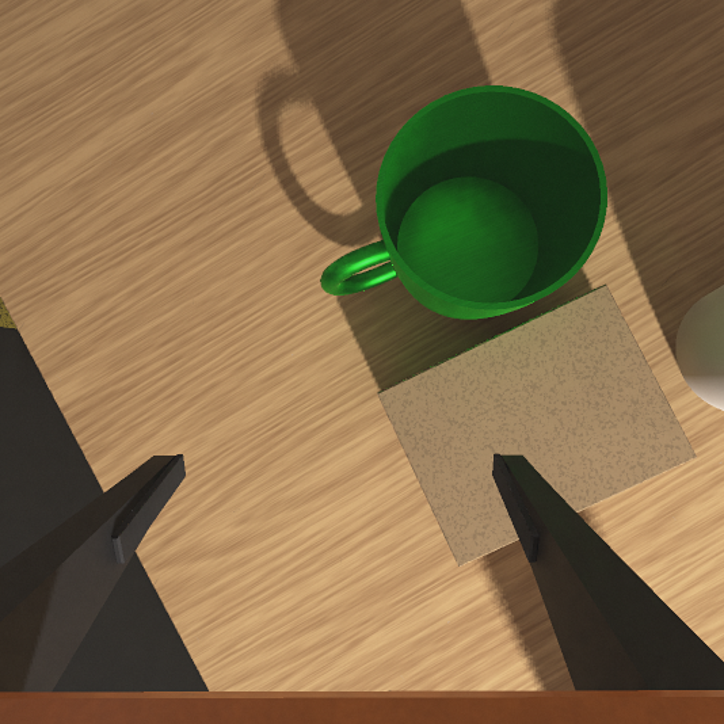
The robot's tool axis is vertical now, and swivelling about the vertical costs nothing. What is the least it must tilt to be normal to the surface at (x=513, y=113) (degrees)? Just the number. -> 89
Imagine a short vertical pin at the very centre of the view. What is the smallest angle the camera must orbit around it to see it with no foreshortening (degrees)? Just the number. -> 84
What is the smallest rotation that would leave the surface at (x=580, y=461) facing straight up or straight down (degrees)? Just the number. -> 0
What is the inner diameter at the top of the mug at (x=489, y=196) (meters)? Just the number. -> 0.091
